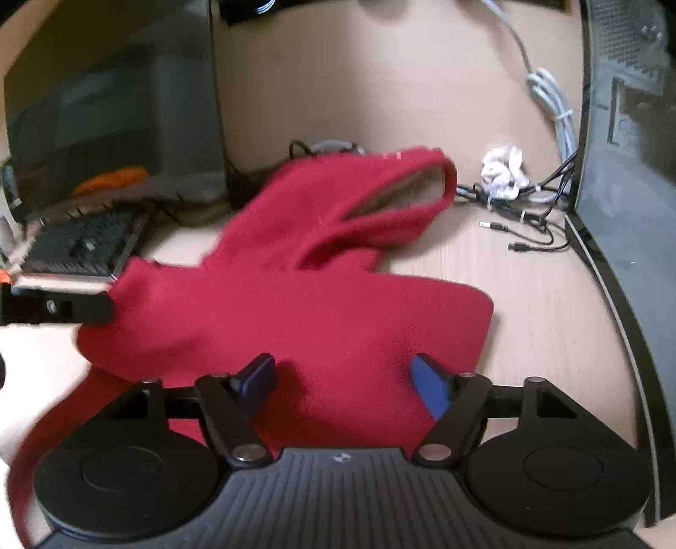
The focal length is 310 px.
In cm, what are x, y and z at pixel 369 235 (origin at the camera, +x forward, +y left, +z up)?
(27.3, -2.0, 4.8)

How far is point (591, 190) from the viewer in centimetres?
24.7

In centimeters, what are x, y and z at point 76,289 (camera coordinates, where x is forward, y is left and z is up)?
(33.7, 39.3, 0.2)

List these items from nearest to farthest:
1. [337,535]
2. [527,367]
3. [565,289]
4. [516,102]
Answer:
[337,535] → [527,367] → [565,289] → [516,102]

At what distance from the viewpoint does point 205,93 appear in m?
0.23

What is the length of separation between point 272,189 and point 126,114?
0.22 metres

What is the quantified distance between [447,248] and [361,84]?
252 mm

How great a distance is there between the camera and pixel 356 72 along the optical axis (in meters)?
0.35

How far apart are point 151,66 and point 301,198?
0.23 meters

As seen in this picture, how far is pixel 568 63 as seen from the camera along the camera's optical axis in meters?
0.24

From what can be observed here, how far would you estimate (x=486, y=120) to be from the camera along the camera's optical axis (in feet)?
1.11

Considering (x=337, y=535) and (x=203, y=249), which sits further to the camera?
(x=203, y=249)

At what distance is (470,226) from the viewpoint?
0.34m

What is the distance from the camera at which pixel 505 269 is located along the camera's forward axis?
27.7cm

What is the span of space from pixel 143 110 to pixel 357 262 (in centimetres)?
29.4

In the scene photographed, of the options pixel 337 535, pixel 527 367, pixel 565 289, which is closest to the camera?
pixel 337 535

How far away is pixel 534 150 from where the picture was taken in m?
0.34

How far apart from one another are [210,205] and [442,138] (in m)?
0.37

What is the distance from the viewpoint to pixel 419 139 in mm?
387

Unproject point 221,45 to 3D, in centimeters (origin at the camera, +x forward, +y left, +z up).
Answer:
(35.3, 19.4, 38.2)

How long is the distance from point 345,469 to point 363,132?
43.3 centimetres

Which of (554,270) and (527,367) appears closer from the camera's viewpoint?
(527,367)

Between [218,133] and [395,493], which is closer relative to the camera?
[395,493]
